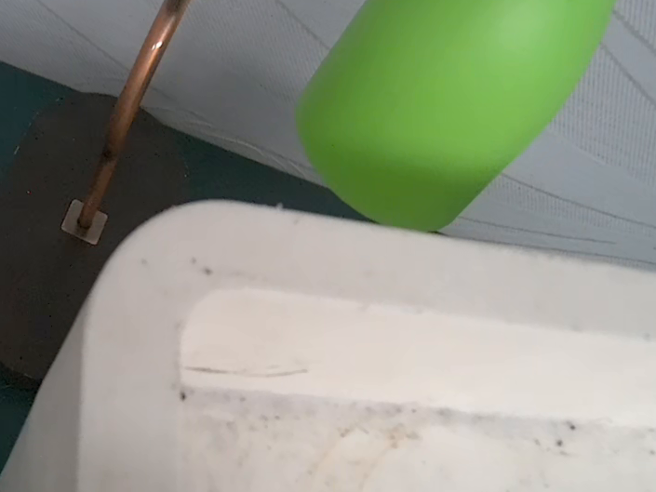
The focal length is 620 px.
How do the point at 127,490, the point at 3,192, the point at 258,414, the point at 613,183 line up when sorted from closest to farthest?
the point at 127,490
the point at 258,414
the point at 3,192
the point at 613,183

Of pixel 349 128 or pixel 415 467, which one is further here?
pixel 349 128

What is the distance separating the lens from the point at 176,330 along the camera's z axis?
86mm

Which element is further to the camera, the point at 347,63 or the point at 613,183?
the point at 613,183

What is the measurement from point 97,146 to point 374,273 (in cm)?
35.4

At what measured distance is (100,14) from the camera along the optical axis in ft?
1.427

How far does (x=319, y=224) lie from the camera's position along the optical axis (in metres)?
0.106

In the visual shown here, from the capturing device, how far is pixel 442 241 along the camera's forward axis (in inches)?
4.68

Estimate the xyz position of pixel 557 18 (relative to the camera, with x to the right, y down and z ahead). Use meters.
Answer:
(0.063, -0.062, 0.238)

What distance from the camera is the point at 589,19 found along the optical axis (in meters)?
0.244

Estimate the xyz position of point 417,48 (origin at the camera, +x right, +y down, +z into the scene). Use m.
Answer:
(0.025, -0.060, 0.244)

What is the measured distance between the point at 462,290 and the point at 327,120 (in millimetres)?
161

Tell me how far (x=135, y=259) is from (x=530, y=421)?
0.349 ft

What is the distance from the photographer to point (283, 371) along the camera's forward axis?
0.394 ft

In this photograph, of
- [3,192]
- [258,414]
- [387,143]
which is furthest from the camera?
[3,192]

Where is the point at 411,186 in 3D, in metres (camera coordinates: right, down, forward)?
(0.027, -0.019, 0.267)

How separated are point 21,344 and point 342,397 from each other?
0.253 m

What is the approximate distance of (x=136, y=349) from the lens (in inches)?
3.23

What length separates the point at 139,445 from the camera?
77mm

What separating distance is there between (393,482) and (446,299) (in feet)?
0.133

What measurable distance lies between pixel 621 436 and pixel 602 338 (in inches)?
2.06

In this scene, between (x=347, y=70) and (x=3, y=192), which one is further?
(x=3, y=192)

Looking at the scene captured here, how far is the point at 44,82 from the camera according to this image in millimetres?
449
